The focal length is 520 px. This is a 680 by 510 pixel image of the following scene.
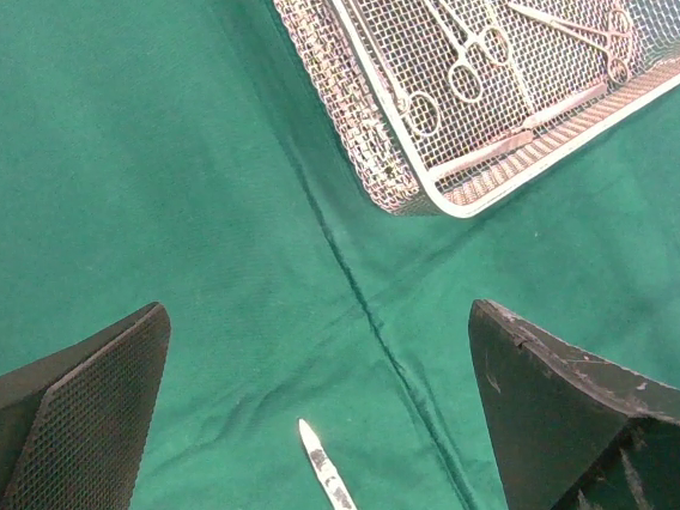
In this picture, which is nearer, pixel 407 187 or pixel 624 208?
pixel 407 187

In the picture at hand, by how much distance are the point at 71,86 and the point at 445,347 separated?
0.275 metres

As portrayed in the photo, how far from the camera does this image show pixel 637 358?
0.442 m

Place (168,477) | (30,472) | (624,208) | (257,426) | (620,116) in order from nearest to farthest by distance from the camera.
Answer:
(30,472) < (168,477) < (257,426) < (620,116) < (624,208)

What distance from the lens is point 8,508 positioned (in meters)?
0.071

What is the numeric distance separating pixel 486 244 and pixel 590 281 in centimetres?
11.2

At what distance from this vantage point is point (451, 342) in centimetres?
35.7

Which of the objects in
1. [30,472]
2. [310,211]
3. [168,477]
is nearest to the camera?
[30,472]

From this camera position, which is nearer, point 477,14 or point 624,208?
point 477,14

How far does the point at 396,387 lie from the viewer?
33.5cm

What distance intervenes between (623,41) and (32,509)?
0.535 metres

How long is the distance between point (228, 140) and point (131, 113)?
0.177ft

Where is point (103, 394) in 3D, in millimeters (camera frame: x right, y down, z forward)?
(-47, 28, 101)

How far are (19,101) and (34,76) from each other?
15 mm

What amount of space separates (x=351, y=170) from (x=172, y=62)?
0.124 meters

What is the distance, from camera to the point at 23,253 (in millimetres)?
244

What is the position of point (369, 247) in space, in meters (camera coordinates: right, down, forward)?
(0.018, -0.005, 0.331)

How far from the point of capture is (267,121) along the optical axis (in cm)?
30.6

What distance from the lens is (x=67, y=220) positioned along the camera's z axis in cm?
25.4

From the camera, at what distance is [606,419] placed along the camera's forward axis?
80 mm

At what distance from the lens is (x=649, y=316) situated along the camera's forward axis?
454 millimetres

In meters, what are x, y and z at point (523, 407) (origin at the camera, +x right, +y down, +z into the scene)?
(0.039, 0.032, 0.111)

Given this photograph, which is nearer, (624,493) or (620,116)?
(624,493)
